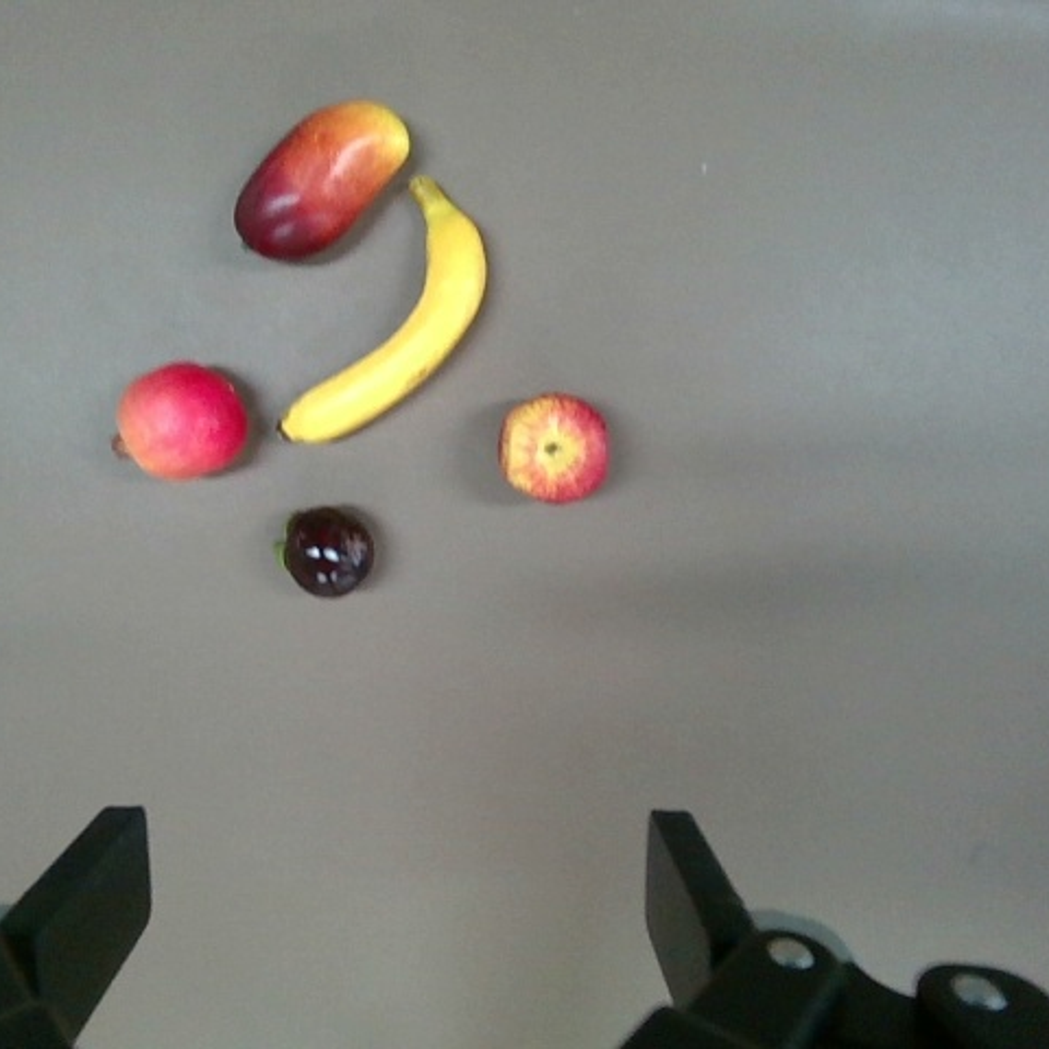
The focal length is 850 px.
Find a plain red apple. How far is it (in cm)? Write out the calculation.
Pixel: (554, 446)
Edges: (554, 392), (554, 501)
Size in pixels = 501 - 392 = 109 px
Physical size ≈ 6.7 cm
Distance = focal length × physical size / size in pixels = 850 × 6.7 / 109 = 52.2 cm
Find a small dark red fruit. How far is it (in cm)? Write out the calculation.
Pixel: (328, 547)
Edges: (280, 551), (372, 551)
Size in pixels = 372 - 280 = 92 px
Physical size ≈ 6.0 cm
Distance = focal length × physical size / size in pixels = 850 × 6.0 / 92 = 55.4 cm
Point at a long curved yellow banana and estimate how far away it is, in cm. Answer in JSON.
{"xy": [368, 387], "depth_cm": 54.3}
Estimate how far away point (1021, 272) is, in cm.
55.5
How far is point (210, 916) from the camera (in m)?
0.643
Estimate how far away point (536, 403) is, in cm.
52.4
